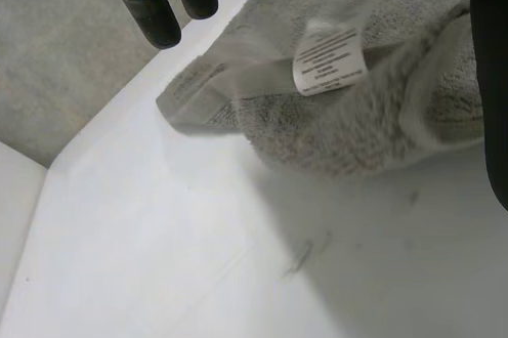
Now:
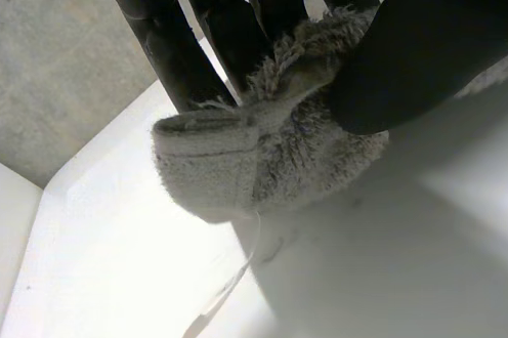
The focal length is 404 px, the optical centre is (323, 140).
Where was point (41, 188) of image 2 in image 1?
[45, 168]
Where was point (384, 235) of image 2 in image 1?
[459, 245]
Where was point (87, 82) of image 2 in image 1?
[87, 53]
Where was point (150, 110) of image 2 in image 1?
[154, 82]
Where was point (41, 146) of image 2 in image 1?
[43, 124]
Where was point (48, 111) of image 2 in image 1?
[48, 85]
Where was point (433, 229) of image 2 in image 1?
out of view
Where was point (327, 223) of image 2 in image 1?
[372, 224]
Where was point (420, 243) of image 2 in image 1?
out of view
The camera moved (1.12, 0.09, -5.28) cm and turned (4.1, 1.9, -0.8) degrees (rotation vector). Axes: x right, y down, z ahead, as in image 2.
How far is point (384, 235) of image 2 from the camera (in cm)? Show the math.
Same point in image 1: (459, 245)
Lens distortion: small
Without the rotation = (459, 245) rotated by (-4.1, -1.9, 0.8) degrees = (445, 277)
Disparity in x = 445 − 384 = 61 px
Pixels from centre = 445 − 323 = 122 px
Depth = (focal length × move right − pixels from centre × move ahead) ÷ disparity = (404 × 1.12 − 122 × (-5.28)) ÷ 61 = (452.48 − (-644.16)) ÷ 61 = 1096.64 ÷ 61 = 18.0 cm
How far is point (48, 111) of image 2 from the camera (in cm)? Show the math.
Same point in image 1: (48, 85)
Lens distortion: small
Without the rotation = (48, 85) rotated by (-4.1, -1.9, 0.8) degrees = (31, 109)
Disparity in x = 31 − 48 = -17 px
Pixels from centre = 31 − 323 = -292 px
Depth = (focal length × move right − pixels from centre × move ahead) ÷ disparity = (404 × 1.12 − (-292) × (-5.28)) ÷ (-17) = (452.48 − 1541.76) ÷ (-17) = -1089.28 ÷ (-17) = 64.1 cm
